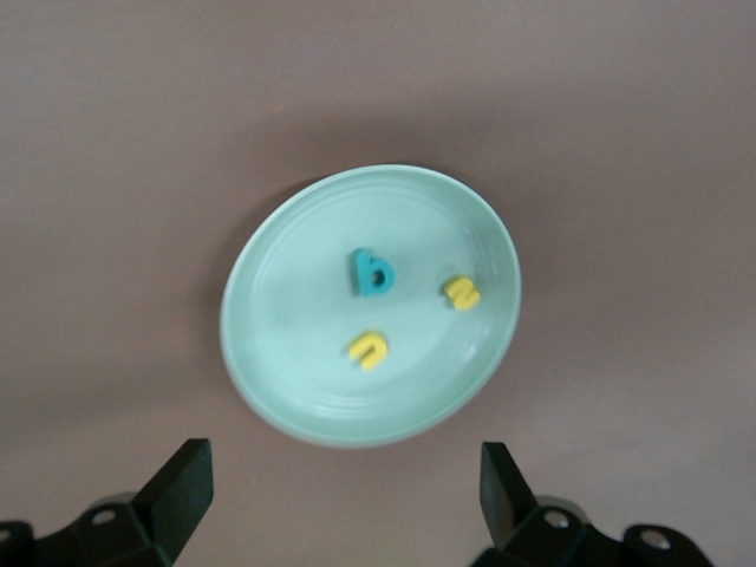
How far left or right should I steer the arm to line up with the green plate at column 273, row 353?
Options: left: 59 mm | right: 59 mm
left: 59 mm

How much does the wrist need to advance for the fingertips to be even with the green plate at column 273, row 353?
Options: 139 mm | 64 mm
139 mm

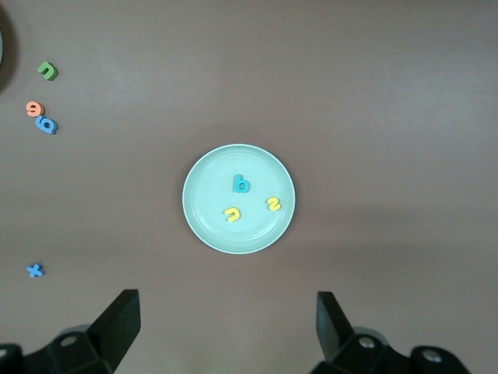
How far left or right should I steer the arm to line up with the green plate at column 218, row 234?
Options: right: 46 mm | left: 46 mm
left: 46 mm

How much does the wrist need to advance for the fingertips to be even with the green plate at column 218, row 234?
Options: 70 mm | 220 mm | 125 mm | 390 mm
390 mm

